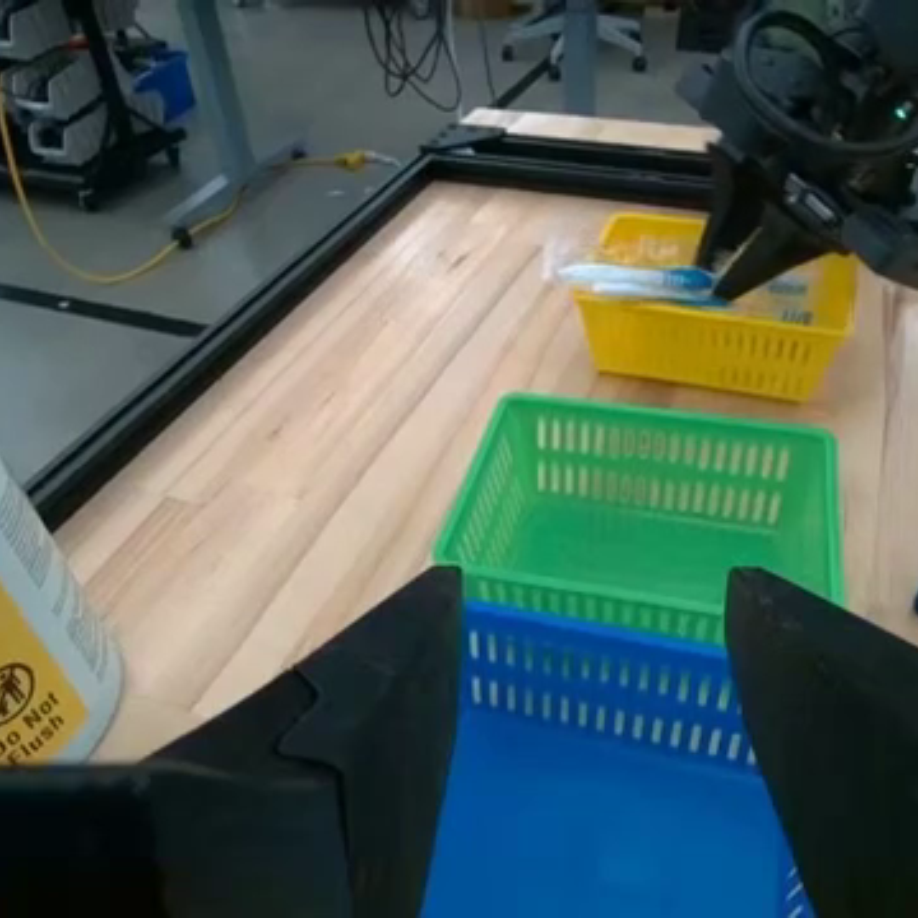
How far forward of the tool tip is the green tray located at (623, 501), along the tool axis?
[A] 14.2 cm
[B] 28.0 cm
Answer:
[B]
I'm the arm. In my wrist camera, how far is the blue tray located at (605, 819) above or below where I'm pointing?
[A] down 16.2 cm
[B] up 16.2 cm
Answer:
[A]
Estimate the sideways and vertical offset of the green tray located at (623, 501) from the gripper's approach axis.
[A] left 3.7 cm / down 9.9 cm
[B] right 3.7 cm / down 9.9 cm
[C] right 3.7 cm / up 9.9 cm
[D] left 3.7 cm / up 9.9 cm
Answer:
[B]
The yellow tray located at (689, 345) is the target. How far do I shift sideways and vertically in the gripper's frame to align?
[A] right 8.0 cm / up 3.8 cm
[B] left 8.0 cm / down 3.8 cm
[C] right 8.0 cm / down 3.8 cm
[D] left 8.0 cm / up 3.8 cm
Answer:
[C]
